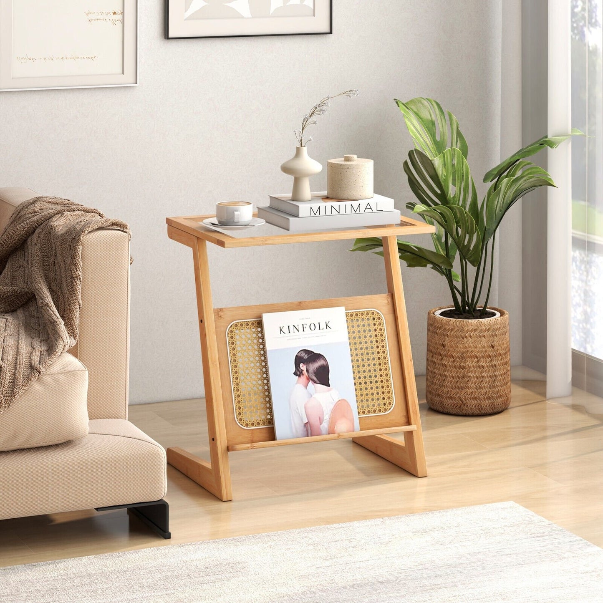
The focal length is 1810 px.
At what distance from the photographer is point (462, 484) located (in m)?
4.91

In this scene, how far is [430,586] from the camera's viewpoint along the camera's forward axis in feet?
12.6

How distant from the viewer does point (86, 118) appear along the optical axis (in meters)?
5.82

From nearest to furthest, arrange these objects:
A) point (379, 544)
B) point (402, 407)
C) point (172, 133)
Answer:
point (379, 544)
point (402, 407)
point (172, 133)

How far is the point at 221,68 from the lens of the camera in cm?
603

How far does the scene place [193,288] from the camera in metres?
6.20

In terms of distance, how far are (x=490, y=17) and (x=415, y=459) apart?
2138 millimetres

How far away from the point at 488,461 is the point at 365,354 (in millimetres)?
529

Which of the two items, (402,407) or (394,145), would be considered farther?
(394,145)

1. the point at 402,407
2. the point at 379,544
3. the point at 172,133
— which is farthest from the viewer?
the point at 172,133

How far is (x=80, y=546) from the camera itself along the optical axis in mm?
4229

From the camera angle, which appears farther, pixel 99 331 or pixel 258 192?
pixel 258 192

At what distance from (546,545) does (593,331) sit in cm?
197

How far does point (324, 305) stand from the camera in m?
4.95

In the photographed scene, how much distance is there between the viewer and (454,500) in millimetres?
4697

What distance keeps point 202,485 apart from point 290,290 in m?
1.60

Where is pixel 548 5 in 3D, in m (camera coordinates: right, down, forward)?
(0.83, -1.00, 6.13)

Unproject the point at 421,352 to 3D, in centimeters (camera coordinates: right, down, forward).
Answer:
(45, 19, 687)

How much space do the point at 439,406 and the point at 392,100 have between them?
1136mm

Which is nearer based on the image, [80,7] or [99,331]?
[99,331]

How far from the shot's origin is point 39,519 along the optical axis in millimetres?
4518

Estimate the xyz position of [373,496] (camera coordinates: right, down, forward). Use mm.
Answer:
(190, 514, 4769)

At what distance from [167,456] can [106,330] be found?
0.94 meters
